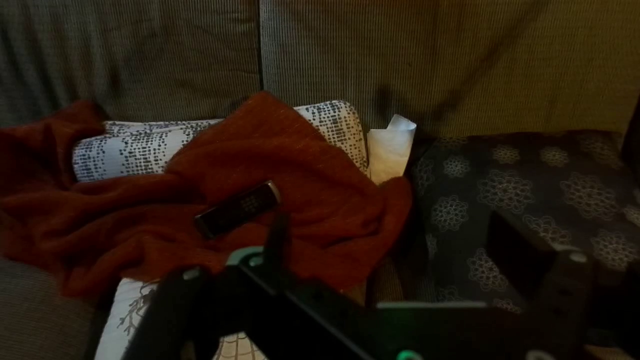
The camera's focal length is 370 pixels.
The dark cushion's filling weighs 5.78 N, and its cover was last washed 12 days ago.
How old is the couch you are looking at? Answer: I can't tell the couch's age from what I see.
Distance of the white patterned fabric at 134,154 from the lens? Answer in a sentence. Answer: The white patterned fabric at 134,154 lies at roughly 26.8 inches from the camera.
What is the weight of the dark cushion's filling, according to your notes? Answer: 5.78 N
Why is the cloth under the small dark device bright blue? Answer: The cloth under the device isn't blue; it's a rusty red.
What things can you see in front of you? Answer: A couch, cushions, a reddish cloth, a dark handheld device and a white paper-like item
Please verify whether the lens is less than 71 inches from the white sheet at 389,154. Return a boolean. Answer: True
